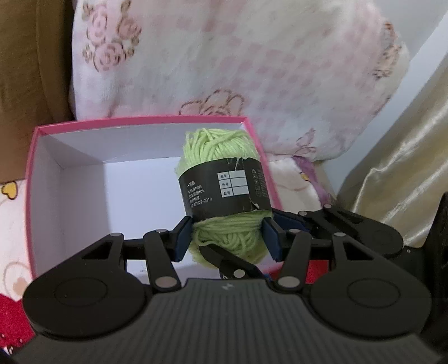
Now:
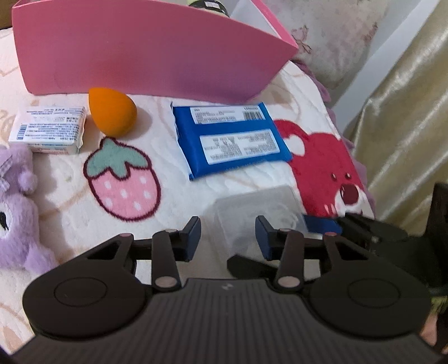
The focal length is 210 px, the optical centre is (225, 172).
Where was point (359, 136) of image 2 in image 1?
[360, 200]
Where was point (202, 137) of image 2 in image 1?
hidden
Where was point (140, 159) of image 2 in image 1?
hidden
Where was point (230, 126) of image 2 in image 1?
hidden
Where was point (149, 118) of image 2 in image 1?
hidden
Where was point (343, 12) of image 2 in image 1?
[356, 102]
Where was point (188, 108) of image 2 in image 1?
hidden
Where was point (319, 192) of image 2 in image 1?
hidden
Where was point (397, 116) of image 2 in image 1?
[398, 182]
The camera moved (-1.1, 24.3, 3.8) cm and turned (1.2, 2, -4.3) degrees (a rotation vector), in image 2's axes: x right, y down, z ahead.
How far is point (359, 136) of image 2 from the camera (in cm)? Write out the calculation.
In image 1: (360, 200)
Lens distortion: too large to triangulate
Depth by eye ≈ 51.1 cm
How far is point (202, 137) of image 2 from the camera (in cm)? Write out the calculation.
In image 1: hidden, so can't triangulate
Depth by eye ≈ 19.6 cm
